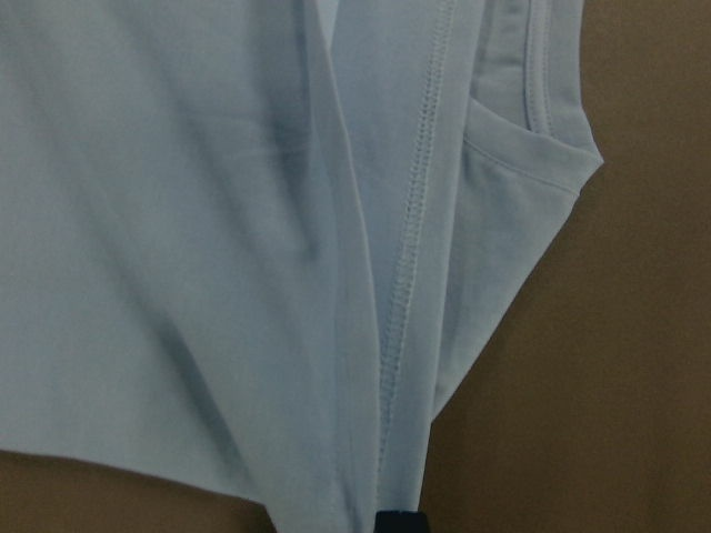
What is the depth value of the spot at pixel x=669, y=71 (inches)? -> 8.7
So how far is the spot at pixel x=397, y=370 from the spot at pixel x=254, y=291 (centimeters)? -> 5.7
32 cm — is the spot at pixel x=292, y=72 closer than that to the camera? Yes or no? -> yes
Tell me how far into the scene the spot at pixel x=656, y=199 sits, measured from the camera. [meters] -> 0.206
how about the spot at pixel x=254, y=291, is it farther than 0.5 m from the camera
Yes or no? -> no
